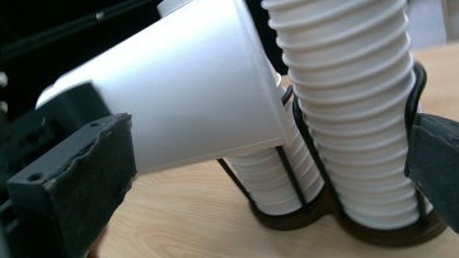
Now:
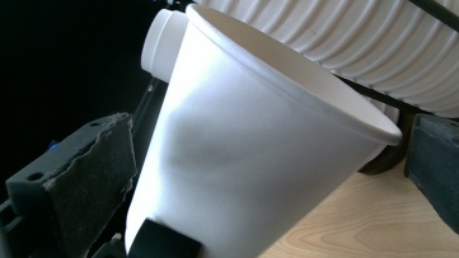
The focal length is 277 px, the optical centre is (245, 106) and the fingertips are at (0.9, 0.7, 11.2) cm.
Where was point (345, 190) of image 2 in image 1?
[233, 226]
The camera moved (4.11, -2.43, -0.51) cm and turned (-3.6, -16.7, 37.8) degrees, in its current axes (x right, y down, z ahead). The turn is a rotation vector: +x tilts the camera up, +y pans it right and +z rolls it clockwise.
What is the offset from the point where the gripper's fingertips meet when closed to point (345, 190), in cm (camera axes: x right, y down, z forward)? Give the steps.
Same point in image 1: (233, 226)
Lens distortion: small
Corrected for the turn = (233, 226) rotated by (3.6, 16.7, -37.8) degrees = (384, 169)
Shift in x = 384 - 345 = 39 px
Pixels from centre = 384 - 245 = 139 px
Depth = (focal length * move right - pixels from centre * move ahead) / shift = (277 * 4.11 - 139 * (-0.51)) / 39 = (1138.47 - (-70.89)) / 39 = 1209.36 / 39 = 31.0 cm
Right of the camera = (x - centre x) * depth / focal length = (345 - 245) * 31.0 / 277 = 11.2 cm
Down from the camera = (y - centre y) * depth / focal length = (190 - 106) * 31.0 / 277 = 9.4 cm
Offset = (right, down, depth) - fingertips = (11.2, 9.4, 31.0) - (0.9, 0.7, 11.2) = (10.3, 8.7, 19.8) cm
Is that point where the fingertips would close? no
